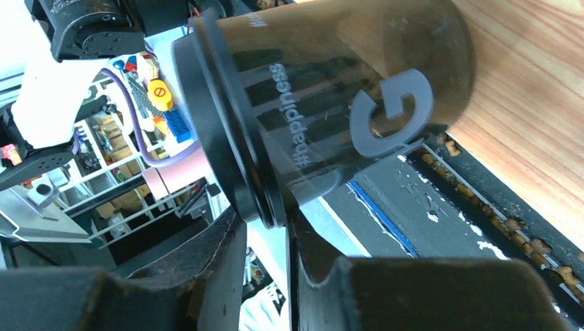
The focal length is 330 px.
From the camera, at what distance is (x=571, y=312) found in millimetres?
166

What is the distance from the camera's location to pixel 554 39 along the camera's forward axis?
0.117 metres

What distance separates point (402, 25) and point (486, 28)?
4.0 centimetres

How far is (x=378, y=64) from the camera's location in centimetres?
11.3

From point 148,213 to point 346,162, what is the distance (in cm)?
370.0

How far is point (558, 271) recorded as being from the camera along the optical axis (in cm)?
17.4

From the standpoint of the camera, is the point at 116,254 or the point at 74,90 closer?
the point at 74,90

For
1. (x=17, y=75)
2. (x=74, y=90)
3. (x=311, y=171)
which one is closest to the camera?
(x=311, y=171)

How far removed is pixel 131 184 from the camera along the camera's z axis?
3403mm

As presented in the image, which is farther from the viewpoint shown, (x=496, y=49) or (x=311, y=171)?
(x=496, y=49)

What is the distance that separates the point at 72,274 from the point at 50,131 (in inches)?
19.54

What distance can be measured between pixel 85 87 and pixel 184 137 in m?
0.371

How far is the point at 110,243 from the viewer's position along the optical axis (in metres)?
3.329

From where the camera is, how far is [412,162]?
0.208m

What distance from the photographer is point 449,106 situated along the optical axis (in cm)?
13.8

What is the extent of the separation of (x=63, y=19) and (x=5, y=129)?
0.273m

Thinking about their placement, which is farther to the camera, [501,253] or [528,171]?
[501,253]

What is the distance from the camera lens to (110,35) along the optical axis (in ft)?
0.993

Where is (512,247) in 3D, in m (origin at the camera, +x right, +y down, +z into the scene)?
(0.119, 0.044, 0.181)

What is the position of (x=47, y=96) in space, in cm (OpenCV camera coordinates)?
(-28.1, -8.0, 36.9)

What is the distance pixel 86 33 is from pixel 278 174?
28.7 cm

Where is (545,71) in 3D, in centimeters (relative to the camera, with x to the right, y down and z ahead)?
(9.2, -3.4, 12.4)

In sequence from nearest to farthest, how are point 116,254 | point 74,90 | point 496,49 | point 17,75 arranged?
point 496,49, point 74,90, point 17,75, point 116,254
